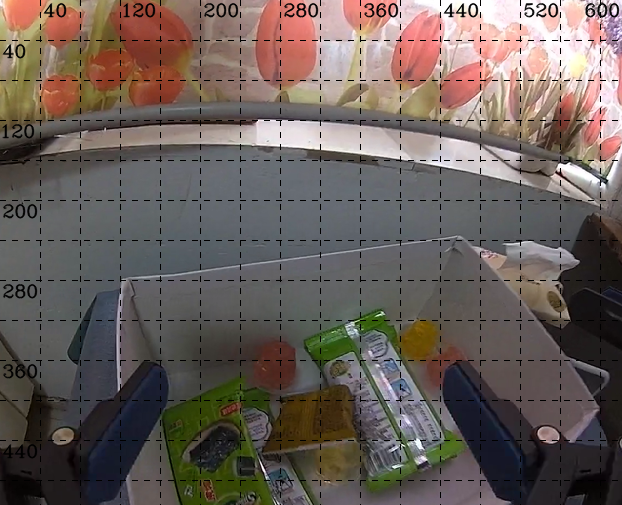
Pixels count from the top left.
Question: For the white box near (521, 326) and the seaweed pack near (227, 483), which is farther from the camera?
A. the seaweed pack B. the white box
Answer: B

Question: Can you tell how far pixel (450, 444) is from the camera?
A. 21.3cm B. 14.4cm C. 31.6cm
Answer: A

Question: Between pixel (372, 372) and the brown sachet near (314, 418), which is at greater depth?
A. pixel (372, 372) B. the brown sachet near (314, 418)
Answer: A

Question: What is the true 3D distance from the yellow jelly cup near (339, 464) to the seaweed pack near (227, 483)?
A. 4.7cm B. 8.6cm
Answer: B

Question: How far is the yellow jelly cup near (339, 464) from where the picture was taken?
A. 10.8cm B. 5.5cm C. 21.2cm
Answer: C

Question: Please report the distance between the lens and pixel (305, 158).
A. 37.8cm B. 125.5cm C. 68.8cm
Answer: A

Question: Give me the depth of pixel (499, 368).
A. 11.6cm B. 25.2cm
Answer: B

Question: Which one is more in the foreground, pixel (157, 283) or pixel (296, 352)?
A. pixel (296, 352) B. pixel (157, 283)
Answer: B

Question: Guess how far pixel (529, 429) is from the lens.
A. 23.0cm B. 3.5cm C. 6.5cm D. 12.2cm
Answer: C

